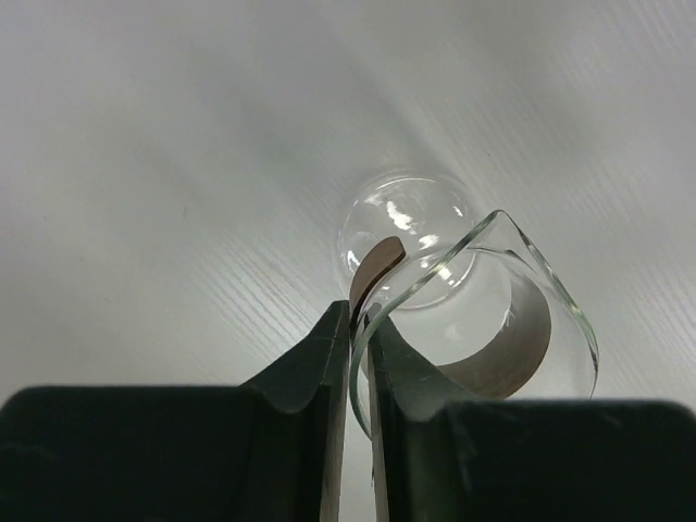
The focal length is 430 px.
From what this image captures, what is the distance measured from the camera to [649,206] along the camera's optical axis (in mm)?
237

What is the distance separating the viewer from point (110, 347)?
26.2cm

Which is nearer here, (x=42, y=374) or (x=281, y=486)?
(x=281, y=486)

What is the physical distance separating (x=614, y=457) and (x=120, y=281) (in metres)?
0.268

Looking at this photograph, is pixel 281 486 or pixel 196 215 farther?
pixel 196 215

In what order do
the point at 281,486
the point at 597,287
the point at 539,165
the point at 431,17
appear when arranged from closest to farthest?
the point at 281,486, the point at 431,17, the point at 539,165, the point at 597,287

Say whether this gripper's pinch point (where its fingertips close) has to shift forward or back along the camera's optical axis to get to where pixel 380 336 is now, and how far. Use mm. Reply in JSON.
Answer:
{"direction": "back", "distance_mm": 38}

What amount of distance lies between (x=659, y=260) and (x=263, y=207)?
233 mm

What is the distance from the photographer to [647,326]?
0.862ft

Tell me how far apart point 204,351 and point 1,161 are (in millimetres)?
151

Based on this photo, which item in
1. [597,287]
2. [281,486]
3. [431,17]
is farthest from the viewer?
[597,287]

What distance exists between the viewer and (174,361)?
0.266 metres

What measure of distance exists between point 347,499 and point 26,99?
317mm

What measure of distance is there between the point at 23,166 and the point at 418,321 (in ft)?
0.766

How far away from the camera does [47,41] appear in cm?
20.6

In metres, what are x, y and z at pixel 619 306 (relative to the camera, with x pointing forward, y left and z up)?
(0.258, -0.163, -0.027)

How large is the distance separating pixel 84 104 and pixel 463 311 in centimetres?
23.4

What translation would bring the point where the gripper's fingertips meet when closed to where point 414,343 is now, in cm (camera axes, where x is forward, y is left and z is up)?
(10.6, -3.6, -3.0)

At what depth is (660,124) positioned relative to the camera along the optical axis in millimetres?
223

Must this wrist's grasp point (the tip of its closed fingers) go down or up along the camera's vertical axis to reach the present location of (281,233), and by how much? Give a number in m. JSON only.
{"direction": "up", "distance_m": 0.035}

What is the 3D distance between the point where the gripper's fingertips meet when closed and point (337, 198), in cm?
10.1

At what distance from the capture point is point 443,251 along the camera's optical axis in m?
0.243

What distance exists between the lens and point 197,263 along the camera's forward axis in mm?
245

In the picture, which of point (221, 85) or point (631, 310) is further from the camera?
point (631, 310)

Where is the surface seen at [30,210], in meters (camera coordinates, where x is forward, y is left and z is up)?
(0.233, 0.179, 0.028)

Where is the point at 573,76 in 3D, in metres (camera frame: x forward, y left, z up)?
(0.215, -0.113, 0.095)

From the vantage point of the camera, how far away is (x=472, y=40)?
20.9cm
